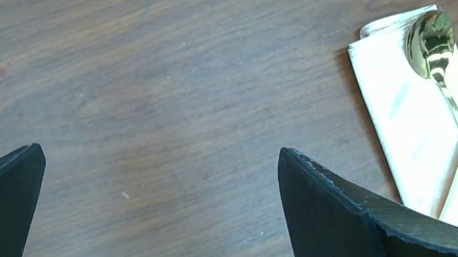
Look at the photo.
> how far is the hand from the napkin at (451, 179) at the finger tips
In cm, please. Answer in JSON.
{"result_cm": 27.0}
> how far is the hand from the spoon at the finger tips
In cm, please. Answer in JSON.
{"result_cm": 24.6}
